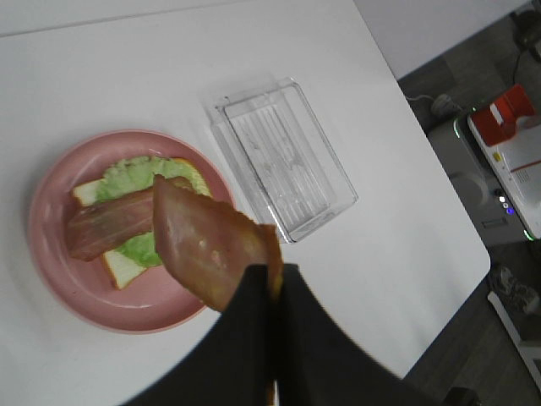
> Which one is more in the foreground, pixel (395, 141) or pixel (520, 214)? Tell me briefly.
It's pixel (395, 141).
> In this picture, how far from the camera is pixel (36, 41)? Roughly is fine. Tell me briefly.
Close to 0.45 m.
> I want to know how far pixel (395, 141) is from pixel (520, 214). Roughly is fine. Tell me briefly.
That's roughly 1.40 m.
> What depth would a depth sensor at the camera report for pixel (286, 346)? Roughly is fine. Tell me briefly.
Maybe 0.08 m.
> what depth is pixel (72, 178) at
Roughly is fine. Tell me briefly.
Looks like 0.42 m.
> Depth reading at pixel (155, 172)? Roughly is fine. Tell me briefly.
The camera is 0.44 m from pixel (155, 172).
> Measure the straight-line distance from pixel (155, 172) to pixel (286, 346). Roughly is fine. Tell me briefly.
That's roughly 0.38 m.
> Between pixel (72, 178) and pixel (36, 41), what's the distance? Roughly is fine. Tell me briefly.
It comes to 0.16 m.
